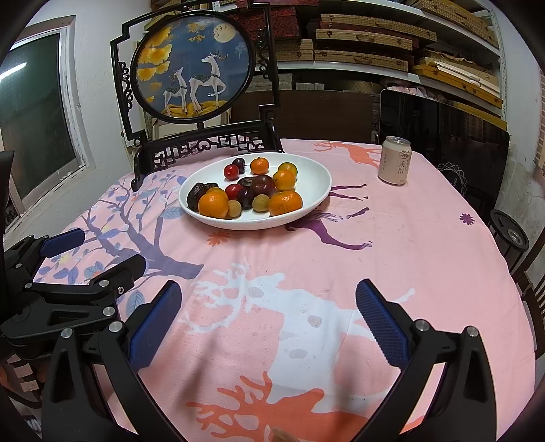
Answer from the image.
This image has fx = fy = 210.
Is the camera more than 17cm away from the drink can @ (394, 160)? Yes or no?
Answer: yes
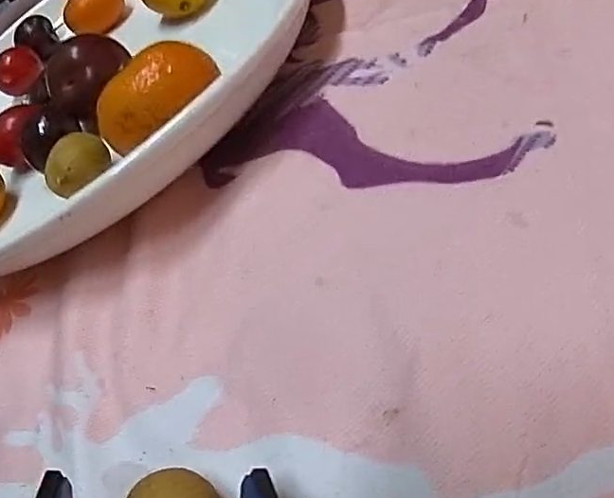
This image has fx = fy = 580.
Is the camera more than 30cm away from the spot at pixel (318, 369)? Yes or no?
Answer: no
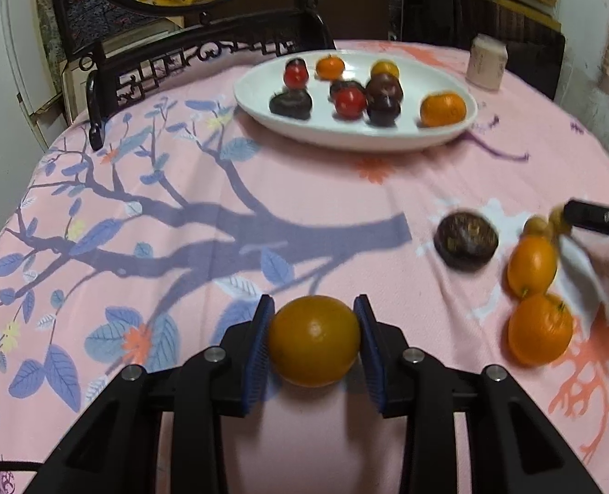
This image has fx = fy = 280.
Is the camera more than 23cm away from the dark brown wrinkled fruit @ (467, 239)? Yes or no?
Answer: no
